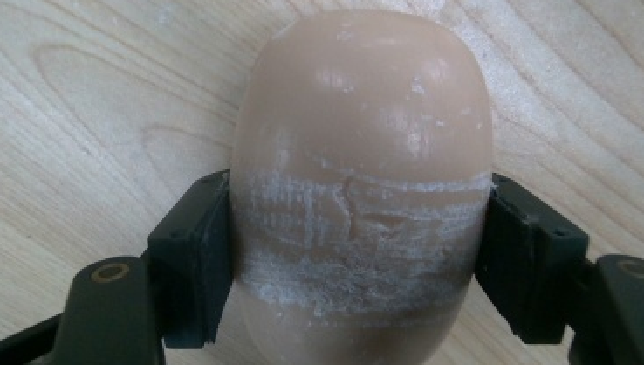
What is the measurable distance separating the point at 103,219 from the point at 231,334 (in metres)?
0.05

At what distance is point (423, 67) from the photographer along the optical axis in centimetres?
6.7

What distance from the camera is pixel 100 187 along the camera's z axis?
0.10 m

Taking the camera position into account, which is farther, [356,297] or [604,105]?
[604,105]

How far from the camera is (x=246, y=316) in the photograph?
85mm

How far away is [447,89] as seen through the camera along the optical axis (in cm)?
6.9

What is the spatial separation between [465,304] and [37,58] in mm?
132

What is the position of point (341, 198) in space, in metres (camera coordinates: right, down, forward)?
(0.004, 0.003, 0.069)

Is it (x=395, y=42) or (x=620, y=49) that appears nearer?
(x=395, y=42)

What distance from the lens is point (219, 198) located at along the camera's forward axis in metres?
0.08

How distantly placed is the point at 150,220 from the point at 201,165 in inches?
0.88

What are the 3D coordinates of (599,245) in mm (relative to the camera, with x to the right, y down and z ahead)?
(81, 18, 108)

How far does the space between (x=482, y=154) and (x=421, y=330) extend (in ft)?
0.13

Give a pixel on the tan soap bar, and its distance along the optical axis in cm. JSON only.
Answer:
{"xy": [362, 205], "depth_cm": 6.9}

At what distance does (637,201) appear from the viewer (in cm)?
10.4

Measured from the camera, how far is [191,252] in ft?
0.21

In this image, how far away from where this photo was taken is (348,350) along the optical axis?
0.257ft
